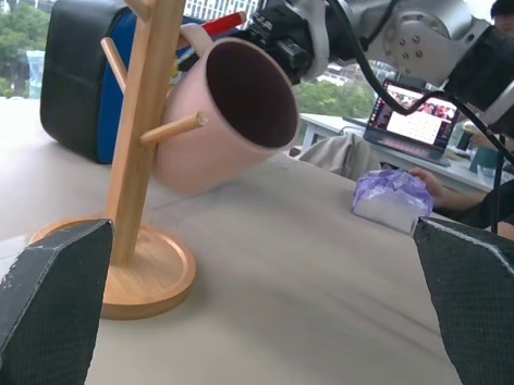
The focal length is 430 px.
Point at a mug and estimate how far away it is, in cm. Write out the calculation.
Pixel: (209, 159)
Endpoints: (217, 184), (247, 43)
Apparent size = sqrt((247 - 217)^2 + (184 - 43)^2) = 144 px
Real size ≈ 9.7 cm
Depth = focal length * real size / apparent size = 430 * 9.7 / 144 = 29.0 cm
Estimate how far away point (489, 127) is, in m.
0.352
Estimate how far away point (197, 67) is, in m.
0.261
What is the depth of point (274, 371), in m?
0.261
